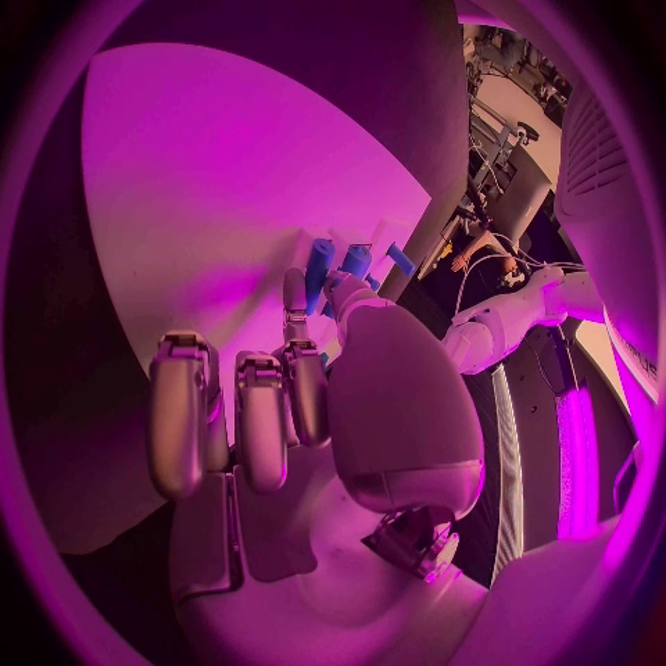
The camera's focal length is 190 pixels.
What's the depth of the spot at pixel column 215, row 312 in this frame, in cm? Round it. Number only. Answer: 10
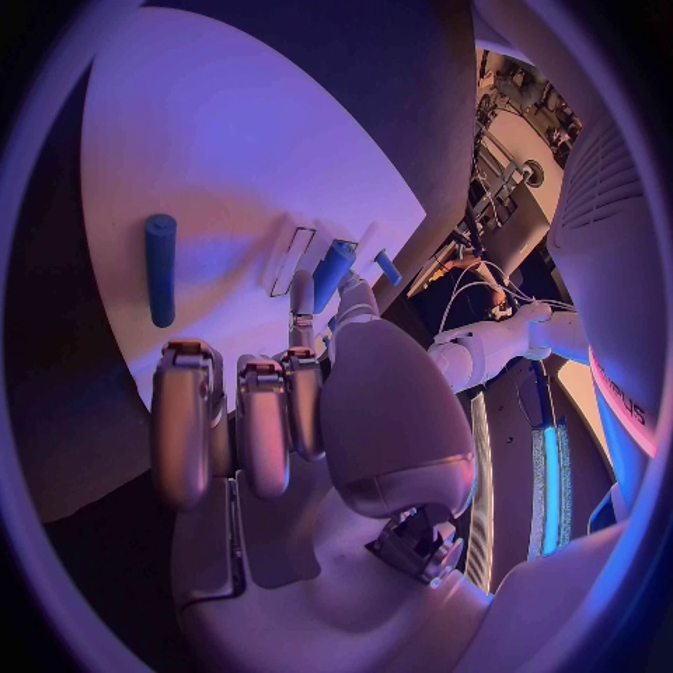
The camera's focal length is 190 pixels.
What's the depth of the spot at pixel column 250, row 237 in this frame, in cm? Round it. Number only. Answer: 11
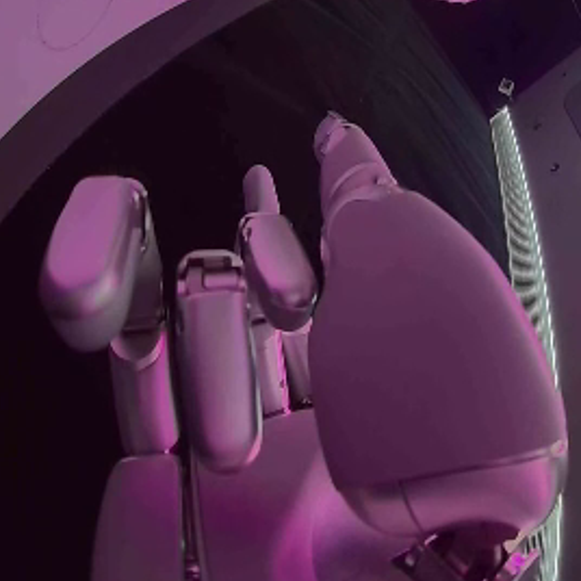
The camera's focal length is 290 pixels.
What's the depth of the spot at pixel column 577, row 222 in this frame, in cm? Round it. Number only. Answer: 132
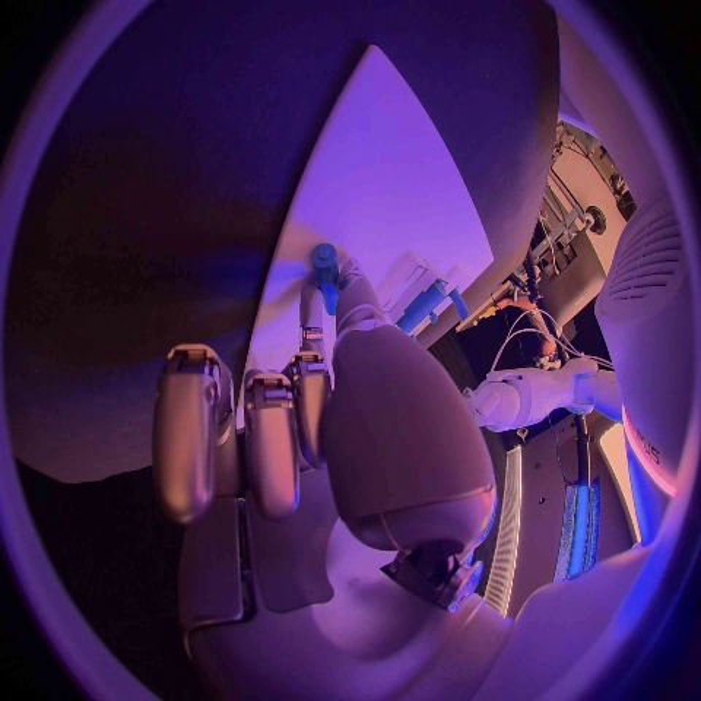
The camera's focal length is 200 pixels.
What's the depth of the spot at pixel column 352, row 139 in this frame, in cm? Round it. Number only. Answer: 6
